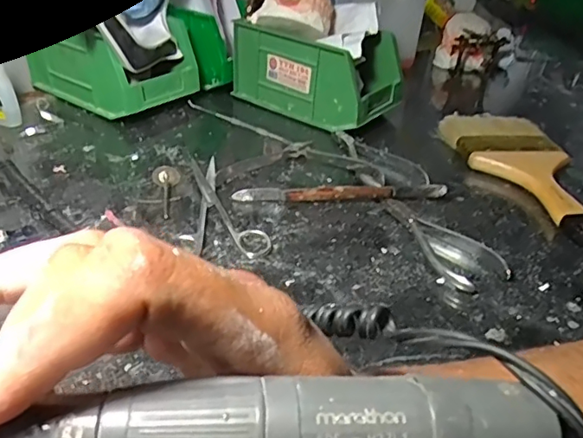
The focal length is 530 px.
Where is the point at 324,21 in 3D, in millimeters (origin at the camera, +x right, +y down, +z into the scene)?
(34, -203, 539)

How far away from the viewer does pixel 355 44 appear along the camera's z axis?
20.20 inches

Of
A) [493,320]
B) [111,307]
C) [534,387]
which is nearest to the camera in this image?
[111,307]

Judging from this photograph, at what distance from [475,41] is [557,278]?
0.420 meters

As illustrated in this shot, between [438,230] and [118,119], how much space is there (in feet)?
1.095

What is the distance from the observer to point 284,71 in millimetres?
560

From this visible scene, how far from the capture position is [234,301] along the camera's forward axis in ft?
0.417

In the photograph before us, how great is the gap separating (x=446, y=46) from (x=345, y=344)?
585 millimetres

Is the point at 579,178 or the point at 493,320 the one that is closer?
the point at 493,320

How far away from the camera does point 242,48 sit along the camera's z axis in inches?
22.75

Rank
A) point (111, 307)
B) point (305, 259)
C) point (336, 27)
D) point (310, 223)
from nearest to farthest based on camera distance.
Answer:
1. point (111, 307)
2. point (305, 259)
3. point (310, 223)
4. point (336, 27)

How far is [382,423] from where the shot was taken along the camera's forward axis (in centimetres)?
12.2

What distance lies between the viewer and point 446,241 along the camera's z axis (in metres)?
0.399

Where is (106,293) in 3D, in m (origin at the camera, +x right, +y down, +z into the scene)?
(-0.038, 0.015, 0.109)

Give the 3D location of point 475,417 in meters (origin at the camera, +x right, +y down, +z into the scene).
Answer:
(0.044, 0.047, 0.125)

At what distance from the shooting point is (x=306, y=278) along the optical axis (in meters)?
0.354

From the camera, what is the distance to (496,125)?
54.2 centimetres

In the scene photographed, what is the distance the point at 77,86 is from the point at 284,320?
0.493 m

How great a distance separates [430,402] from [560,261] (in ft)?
1.021

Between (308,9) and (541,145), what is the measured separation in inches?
10.59

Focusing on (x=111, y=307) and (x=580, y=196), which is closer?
(x=111, y=307)

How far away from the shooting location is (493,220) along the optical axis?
428mm

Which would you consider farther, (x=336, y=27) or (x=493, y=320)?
(x=336, y=27)
